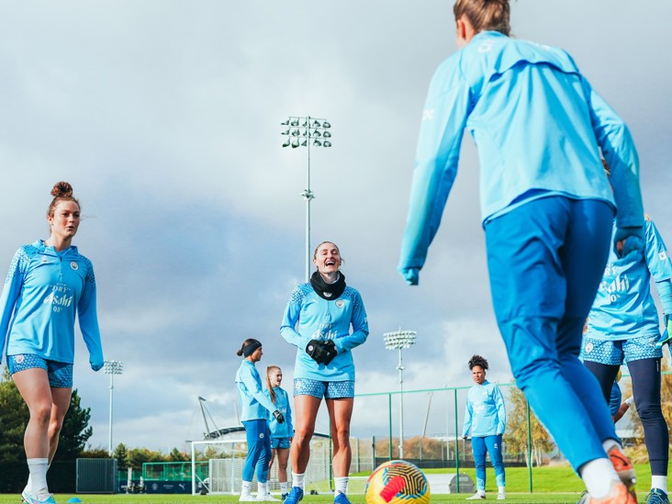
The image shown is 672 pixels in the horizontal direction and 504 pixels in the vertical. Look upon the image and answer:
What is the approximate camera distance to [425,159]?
11.1 feet

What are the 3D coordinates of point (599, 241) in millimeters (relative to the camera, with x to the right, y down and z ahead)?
(958, -37, 3316)

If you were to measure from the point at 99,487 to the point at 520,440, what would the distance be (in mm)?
35332

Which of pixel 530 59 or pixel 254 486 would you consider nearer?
pixel 530 59

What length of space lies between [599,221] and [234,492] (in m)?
31.7

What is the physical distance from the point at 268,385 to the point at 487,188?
13.4 metres

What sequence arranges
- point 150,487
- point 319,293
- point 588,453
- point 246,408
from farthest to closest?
point 150,487, point 246,408, point 319,293, point 588,453

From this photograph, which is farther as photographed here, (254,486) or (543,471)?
(254,486)

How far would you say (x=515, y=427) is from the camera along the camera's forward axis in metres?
25.5

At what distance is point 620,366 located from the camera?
24.1 feet

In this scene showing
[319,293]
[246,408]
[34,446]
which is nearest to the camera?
[34,446]

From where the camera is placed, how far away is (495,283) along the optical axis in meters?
3.31

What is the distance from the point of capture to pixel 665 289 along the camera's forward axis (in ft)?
24.7

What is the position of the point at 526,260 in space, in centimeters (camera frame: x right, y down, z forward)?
(66, 3, 317)

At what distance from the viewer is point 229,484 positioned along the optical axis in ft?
117

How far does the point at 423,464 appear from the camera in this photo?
2562 cm

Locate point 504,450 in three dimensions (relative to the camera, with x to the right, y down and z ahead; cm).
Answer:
(456, 537, 2476)

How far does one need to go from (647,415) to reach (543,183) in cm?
440

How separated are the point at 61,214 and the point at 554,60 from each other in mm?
5276

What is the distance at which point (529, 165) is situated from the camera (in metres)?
3.27

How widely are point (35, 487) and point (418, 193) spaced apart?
5.06 meters

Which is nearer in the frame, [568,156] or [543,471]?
[568,156]

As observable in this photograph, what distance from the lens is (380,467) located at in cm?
673
